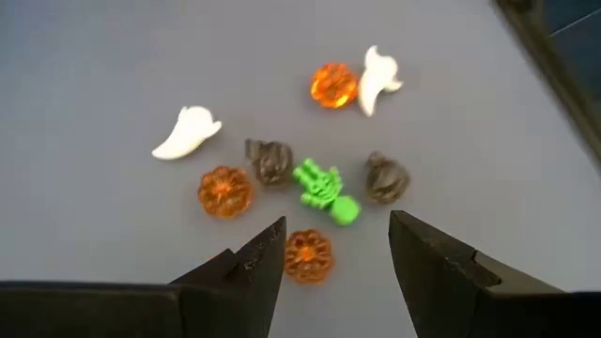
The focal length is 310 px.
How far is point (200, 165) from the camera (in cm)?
14.4
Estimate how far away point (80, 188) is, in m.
0.135
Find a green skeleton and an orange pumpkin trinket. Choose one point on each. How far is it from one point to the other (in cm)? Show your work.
Green skeleton: pixel (322, 182), depth ≈ 13.6 cm
Orange pumpkin trinket: pixel (226, 188), depth ≈ 13.3 cm
Gap in the image plane ≈ 4.2 cm
Depth gap = 13.6 − 13.3 = 0.3 cm
Total distance = √(gap in the image plane² + depth gap²) = √(4.2² + 0.3²) = 4.2 cm
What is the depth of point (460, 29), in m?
0.188
